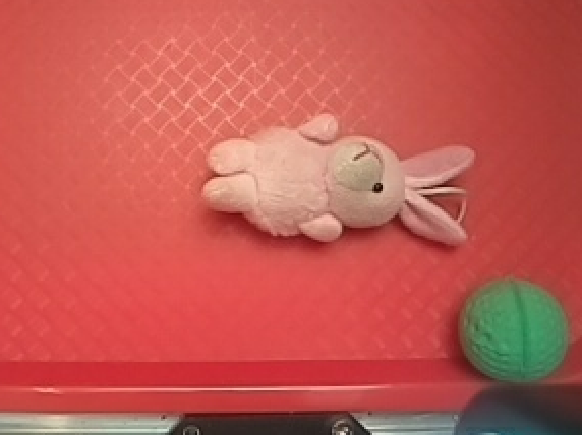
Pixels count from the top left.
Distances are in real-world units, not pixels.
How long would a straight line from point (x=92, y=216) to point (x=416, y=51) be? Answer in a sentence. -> distance from point (x=92, y=216) to point (x=416, y=51) is roughly 15.8 centimeters
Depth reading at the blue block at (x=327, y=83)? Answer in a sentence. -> This image doesn't seem to have a blue block in it.
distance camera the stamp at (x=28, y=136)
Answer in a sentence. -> There isn't a stamp in this view.
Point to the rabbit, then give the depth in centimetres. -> (x=326, y=183), 26.6 centimeters
